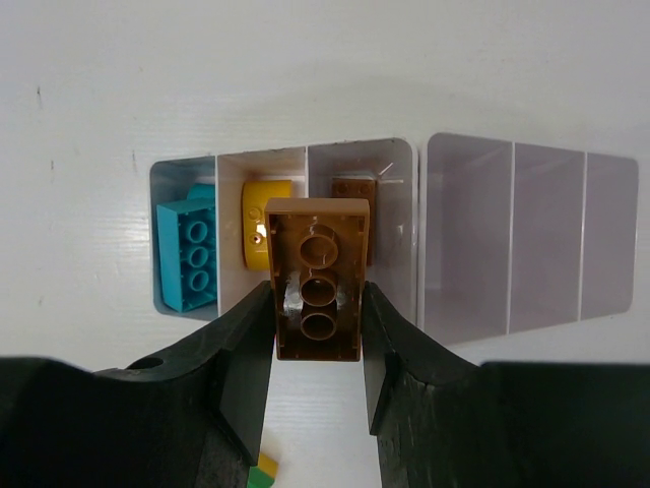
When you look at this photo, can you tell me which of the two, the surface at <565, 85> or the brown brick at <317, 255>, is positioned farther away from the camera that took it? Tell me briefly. That's the surface at <565, 85>.
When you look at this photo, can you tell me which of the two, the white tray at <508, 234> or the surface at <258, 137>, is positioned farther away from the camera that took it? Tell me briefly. That's the surface at <258, 137>.
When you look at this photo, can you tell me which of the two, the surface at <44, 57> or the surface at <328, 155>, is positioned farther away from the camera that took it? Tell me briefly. That's the surface at <44, 57>.
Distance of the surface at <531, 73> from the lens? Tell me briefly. Close to 0.298 m.
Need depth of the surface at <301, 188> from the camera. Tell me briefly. The camera is 0.274 m from the surface at <301, 188>.
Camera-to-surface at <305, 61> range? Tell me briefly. It's roughly 0.298 m from the lens.
